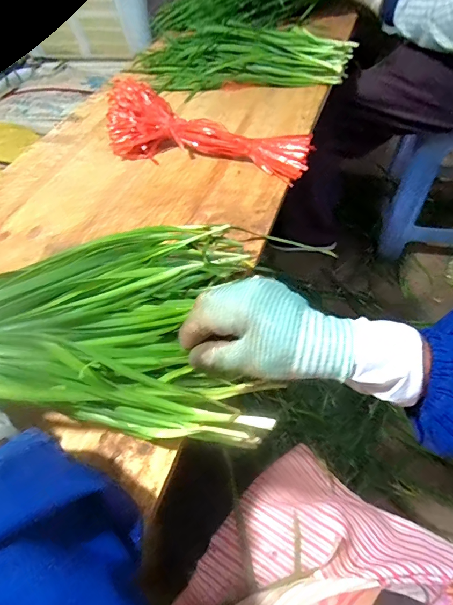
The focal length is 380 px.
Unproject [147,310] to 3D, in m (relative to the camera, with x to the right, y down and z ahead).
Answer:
(-0.070, 0.007, 0.330)

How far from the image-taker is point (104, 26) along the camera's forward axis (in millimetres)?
1468

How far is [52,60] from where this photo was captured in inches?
64.77

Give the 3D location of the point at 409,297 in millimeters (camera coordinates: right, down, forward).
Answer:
(586, -16, 1199)

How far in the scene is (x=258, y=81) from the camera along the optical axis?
27.97 inches

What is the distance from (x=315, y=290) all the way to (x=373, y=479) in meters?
0.567

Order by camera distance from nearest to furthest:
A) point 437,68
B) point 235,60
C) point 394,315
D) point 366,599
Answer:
point 366,599
point 235,60
point 437,68
point 394,315

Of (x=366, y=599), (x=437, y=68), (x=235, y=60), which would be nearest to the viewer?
(x=366, y=599)

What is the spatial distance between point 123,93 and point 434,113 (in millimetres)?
745

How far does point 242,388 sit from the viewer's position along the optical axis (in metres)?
0.315

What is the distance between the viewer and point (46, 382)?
28.2cm

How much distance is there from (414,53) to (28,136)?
1047mm

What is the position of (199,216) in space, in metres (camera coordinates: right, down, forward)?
(-0.036, -0.113, 0.493)

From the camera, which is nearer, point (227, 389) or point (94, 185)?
point (227, 389)

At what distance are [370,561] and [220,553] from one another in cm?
14.5

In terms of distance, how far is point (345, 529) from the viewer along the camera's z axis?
1.221ft

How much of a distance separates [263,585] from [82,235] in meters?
0.441

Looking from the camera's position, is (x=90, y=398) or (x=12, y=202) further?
(x=12, y=202)

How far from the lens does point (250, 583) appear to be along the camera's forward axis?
0.364 meters

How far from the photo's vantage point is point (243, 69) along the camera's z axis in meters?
0.713

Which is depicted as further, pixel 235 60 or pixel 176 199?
pixel 235 60

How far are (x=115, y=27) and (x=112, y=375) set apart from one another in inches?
65.64

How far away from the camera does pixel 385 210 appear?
123.3 cm
